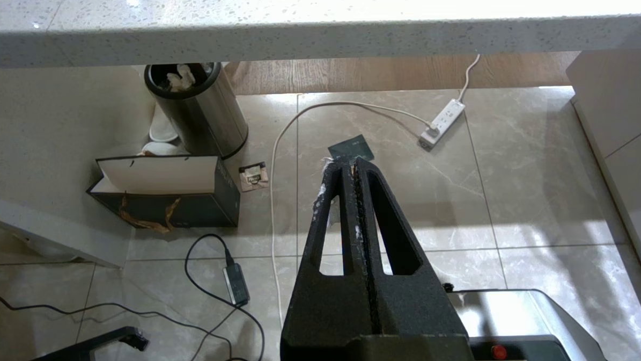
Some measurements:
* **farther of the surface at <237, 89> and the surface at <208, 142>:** The surface at <237, 89>.
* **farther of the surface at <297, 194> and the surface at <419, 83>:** The surface at <419, 83>.
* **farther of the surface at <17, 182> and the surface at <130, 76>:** The surface at <130, 76>.
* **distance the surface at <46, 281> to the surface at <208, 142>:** 63cm.
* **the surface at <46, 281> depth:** 103cm.
